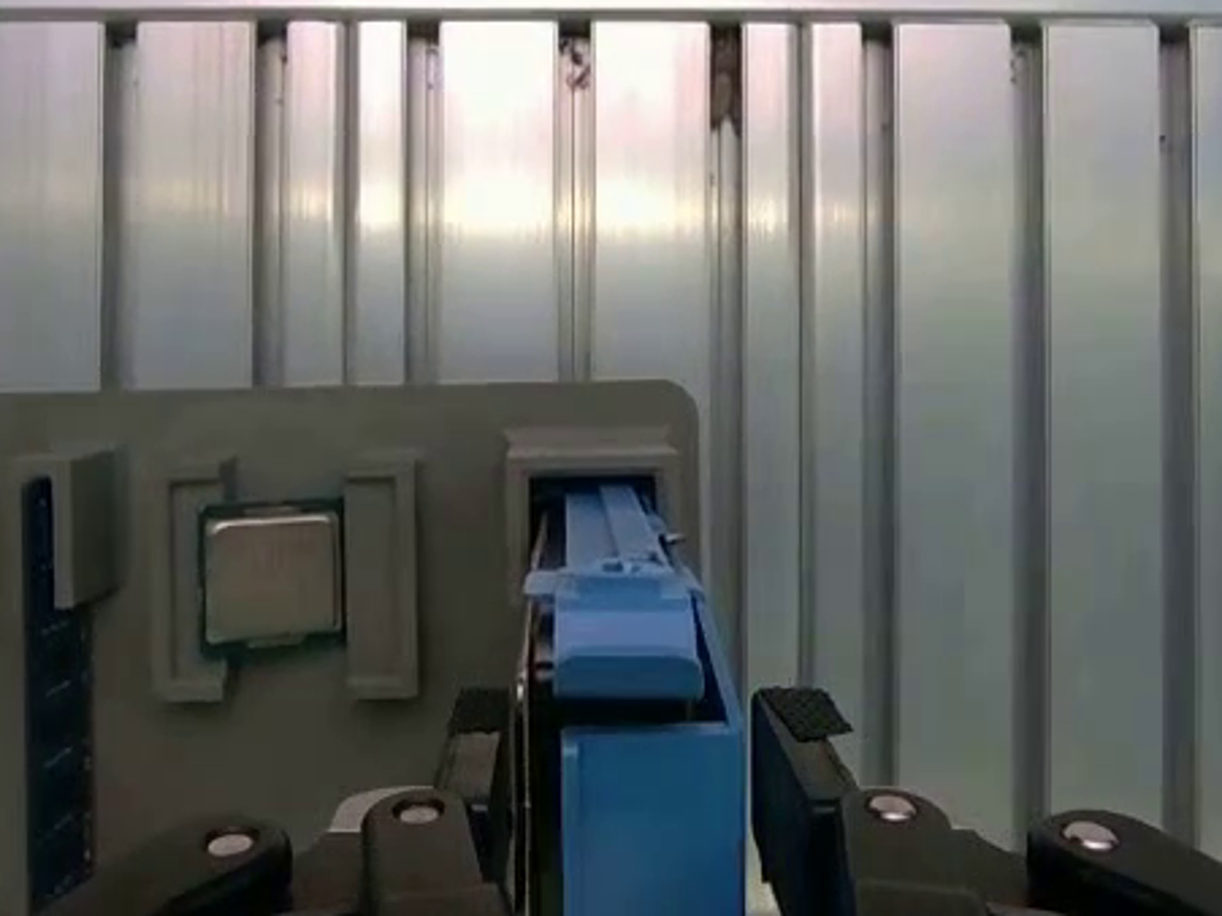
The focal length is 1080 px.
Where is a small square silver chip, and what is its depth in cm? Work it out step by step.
Location: (269, 559)
Edge pixels: (204, 575), (340, 575)
Span in pixels = 340 - 204 = 136 px
Real span ≈ 3.2 cm
Distance = focal length × real span / span in pixels = 1080 × 3.2 / 136 = 25.4 cm
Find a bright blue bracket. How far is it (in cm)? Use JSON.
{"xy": [619, 600], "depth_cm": 13.8}
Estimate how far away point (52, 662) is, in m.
0.252
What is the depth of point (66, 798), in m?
0.256
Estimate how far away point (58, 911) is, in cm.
9.4
